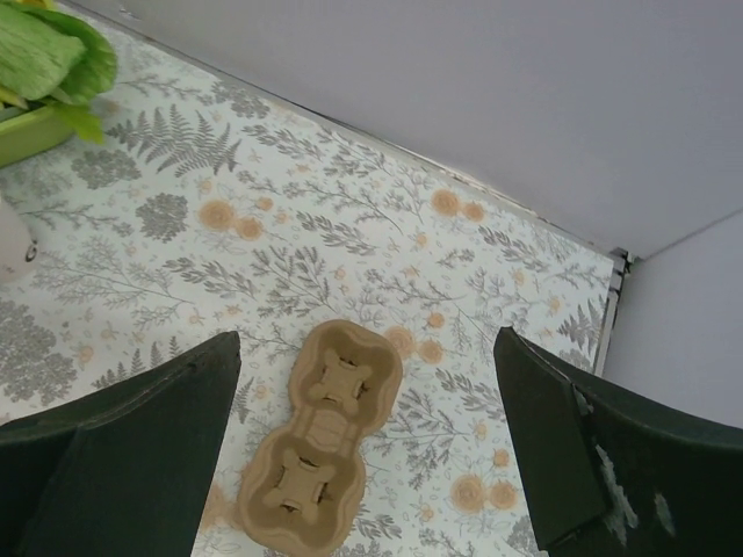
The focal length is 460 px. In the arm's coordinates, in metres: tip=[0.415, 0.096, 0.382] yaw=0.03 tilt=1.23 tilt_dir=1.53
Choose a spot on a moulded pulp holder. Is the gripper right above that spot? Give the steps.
Moulded pulp holder: at (300, 496)
Spot straight below the gripper: (310, 414)
Gap right in the image ≈ -0.005 m
Gap up in the image ≈ -0.074 m
Image right, in the arm's axes = (cos(yaw), sin(yaw)) = (cos(0.03), sin(0.03)) = (1.000, 0.030)
Image up, in the arm's axes = (-sin(yaw), cos(yaw)) = (-0.030, 1.000)
Move = gap right × image right + gap up × image up = -0.005 × (1.000, 0.030) + (-0.074) × (-0.030, 1.000) = (-0.003, -0.074) m
Goal = tip + move = (0.415, 0.096) + (-0.003, -0.074) = (0.412, 0.022) m
Length of the move = √((-0.003)² + (-0.074)²) = 0.074 m
Lined up (within 0.02 m)? 0.074 ≥ 0.02, so no
